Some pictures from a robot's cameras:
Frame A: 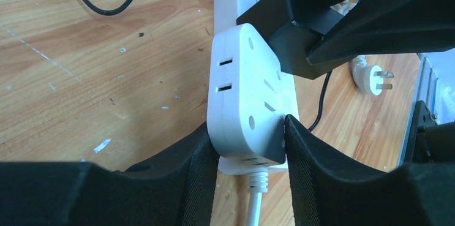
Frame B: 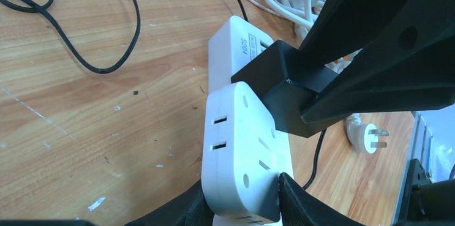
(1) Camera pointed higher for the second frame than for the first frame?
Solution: Yes
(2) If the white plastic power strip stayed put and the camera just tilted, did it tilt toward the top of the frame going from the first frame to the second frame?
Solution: Yes
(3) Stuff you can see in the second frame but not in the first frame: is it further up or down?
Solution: Up
